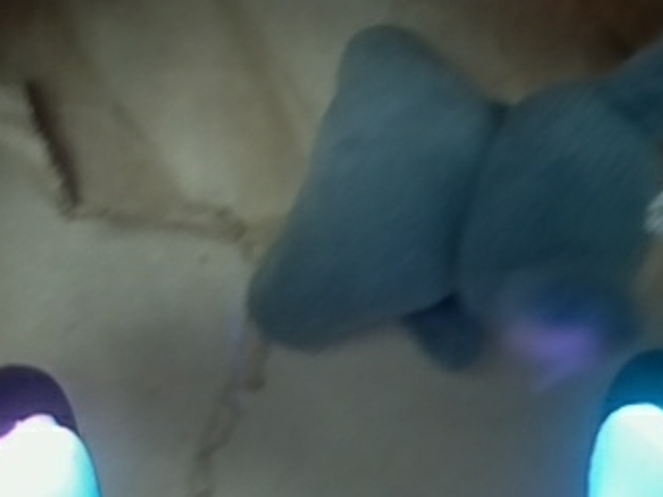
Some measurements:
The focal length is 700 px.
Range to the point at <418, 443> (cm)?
12.9 centimetres

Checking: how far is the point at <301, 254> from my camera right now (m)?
0.106 metres

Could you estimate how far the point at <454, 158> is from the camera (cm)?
9.5 centimetres

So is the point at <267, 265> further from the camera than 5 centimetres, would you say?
yes

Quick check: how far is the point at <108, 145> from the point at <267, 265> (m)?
0.037 metres

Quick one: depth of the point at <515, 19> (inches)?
5.1 inches

